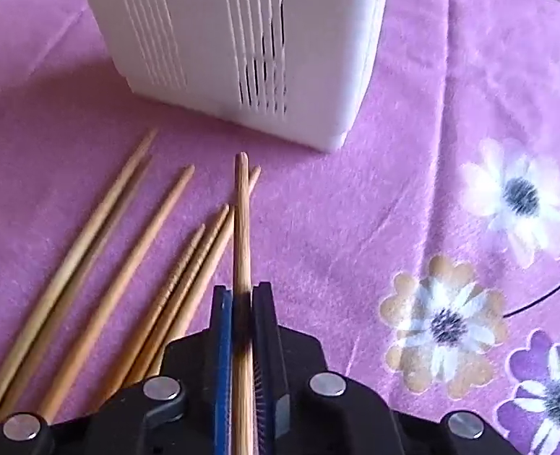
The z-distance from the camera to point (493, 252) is 20.1 centimeters.
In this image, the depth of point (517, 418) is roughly 16.7 centimeters.
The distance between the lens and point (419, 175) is 22.0 centimeters.
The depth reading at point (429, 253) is 20.2 centimeters.
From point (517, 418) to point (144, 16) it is 24.7 centimeters.
